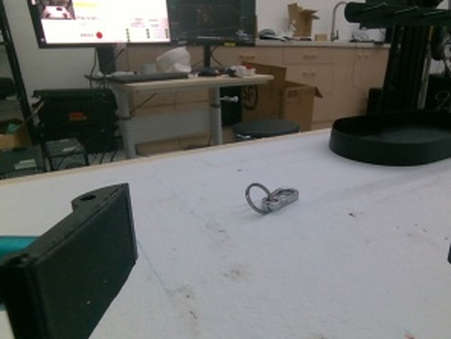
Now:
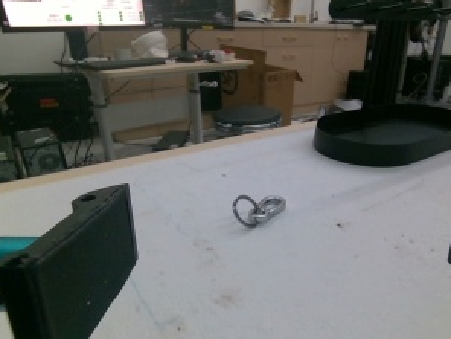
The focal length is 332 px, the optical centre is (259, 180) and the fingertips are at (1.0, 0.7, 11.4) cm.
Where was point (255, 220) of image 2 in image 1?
[267, 207]
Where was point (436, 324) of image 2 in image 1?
[447, 302]
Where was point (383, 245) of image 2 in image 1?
[395, 232]
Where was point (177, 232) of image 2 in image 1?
[191, 216]
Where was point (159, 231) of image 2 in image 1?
[173, 214]
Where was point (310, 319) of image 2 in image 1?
[317, 293]
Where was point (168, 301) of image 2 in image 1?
[179, 273]
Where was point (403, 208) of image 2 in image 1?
[417, 201]
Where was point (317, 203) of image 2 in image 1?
[330, 195]
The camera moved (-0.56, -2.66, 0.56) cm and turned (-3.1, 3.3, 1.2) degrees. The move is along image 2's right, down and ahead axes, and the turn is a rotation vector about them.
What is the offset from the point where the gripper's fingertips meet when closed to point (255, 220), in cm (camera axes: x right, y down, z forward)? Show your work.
Same point in image 1: (267, 207)
Lens distortion: small
With the camera's turn undone = (267, 207) rotated by (3.1, -3.3, -1.2) degrees = (248, 189)
Disparity in y = 189 - 220 = -31 px
Pixels from centre = 189 - 180 = 9 px
Depth = (focal length * move down - pixels from centre * move ahead) / disparity = (332 * (-2.66) - 9 * 0.56) / (-31) = (-883.12 - 5.04) / (-31) = -888.16 / (-31) = 28.7 cm
Right of the camera = (x - centre x) * depth / focal length = (255 - 259) * 28.7 / 332 = -0.3 cm
Down from the camera = (y - centre y) * depth / focal length = (220 - 180) * 28.7 / 332 = 3.5 cm
From the fingertips = (right, down, depth) - fingertips = (-0.3, 3.5, 28.7) - (1.0, 0.7, 11.4) = (-1.3, 2.8, 17.3) cm
Between the fingers? no
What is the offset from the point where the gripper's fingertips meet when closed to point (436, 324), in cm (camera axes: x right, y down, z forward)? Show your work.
Same point in image 1: (447, 302)
Lens distortion: small
With the camera's turn undone = (447, 302) rotated by (3.1, -3.3, -1.2) degrees = (422, 275)
Disparity in y = 275 - 324 = -49 px
Pixels from centre = 275 - 180 = 95 px
Depth = (focal length * move down - pixels from centre * move ahead) / disparity = (332 * (-2.66) - 95 * 0.56) / (-49) = (-883.12 - 53.2) / (-49) = -936.32 / (-49) = 19.1 cm
Right of the camera: about 10.3 cm
Down from the camera: about 8.4 cm
From the fingertips = (right, down, depth) - fingertips = (10.3, 8.4, 19.1) - (1.0, 0.7, 11.4) = (9.3, 7.7, 7.7) cm
Between the fingers? no
